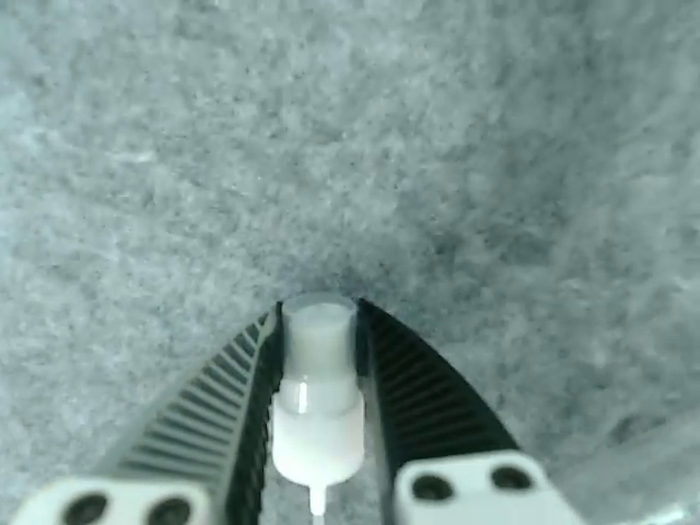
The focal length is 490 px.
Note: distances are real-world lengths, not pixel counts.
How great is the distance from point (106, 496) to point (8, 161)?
0.09 meters

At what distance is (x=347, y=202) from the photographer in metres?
0.13

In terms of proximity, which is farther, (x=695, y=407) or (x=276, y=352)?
(x=695, y=407)

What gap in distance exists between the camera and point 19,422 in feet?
0.47

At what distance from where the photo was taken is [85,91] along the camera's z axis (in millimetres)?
116

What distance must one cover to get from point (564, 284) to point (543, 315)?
0.41 inches

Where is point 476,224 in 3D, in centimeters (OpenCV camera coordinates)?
(3.3, -1.1, 12.9)

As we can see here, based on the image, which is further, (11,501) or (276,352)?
(11,501)

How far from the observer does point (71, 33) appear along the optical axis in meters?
0.11

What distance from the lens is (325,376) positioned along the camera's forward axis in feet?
0.39

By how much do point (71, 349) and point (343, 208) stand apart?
0.280 ft

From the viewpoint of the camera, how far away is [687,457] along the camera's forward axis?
0.514ft

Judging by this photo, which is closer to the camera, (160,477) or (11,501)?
(160,477)

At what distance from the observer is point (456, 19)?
11.4 centimetres

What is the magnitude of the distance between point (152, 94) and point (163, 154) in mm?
14

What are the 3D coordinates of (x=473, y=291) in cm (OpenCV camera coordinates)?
(3.4, 0.7, 13.6)

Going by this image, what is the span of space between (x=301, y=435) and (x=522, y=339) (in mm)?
67

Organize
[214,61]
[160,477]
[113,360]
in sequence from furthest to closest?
1. [113,360]
2. [214,61]
3. [160,477]

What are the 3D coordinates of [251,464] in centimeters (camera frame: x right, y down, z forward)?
(-1.8, 3.5, 8.8)

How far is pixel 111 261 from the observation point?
13.0 centimetres

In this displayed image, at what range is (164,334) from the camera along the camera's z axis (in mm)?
137

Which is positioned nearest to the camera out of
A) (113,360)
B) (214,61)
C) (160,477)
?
(160,477)

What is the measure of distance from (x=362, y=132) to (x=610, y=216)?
0.226ft
